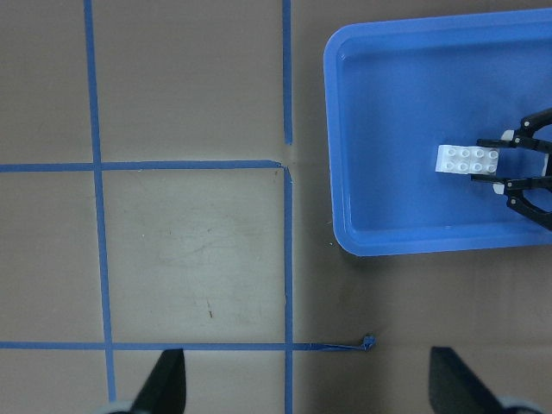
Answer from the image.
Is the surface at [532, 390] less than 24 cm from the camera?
No.
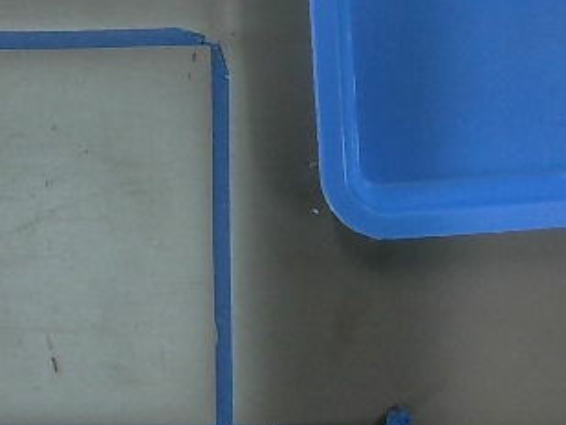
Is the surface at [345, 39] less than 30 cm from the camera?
No.
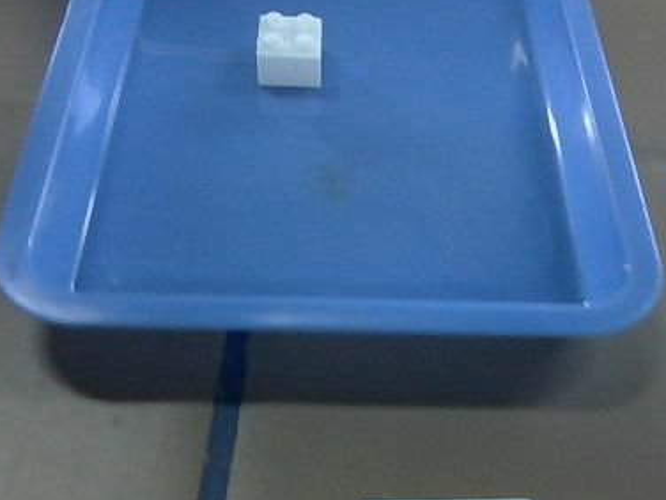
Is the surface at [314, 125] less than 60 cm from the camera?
Yes.
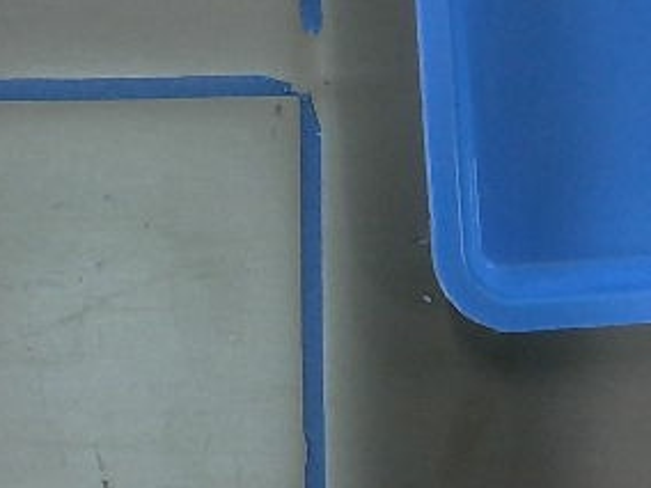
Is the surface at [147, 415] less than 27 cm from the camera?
No.
